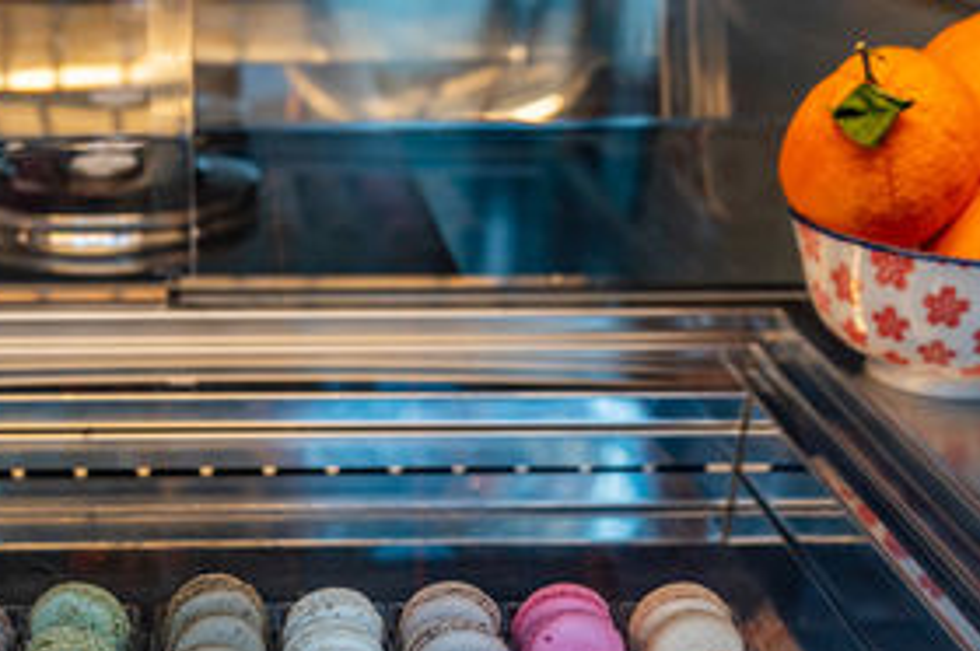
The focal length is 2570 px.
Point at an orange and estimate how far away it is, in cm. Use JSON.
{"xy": [894, 162], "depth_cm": 104.3}
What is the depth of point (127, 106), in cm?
140.1
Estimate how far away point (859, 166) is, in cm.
105.1
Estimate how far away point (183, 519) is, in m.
1.130
